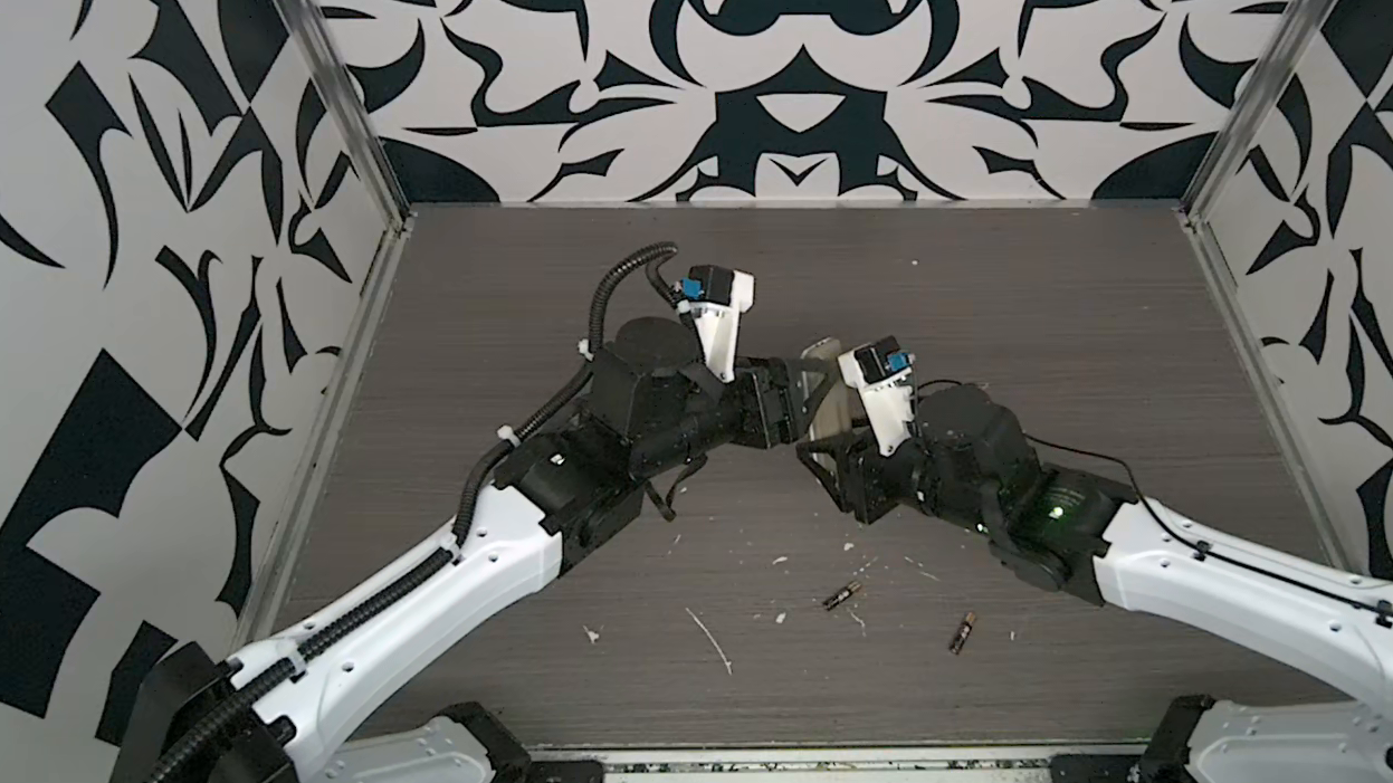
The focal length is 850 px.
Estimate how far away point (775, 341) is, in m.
0.759
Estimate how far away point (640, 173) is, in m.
1.228
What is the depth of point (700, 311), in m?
0.667
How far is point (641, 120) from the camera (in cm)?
115.7
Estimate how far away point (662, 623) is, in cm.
86.1
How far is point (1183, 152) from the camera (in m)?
1.197
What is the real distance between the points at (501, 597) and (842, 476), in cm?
30.0
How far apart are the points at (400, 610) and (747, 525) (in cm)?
50.5
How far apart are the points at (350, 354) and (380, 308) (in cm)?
7.3
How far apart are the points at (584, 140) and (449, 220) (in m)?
0.236
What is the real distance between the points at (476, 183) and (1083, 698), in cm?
101.6
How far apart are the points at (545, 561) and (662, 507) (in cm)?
13.8
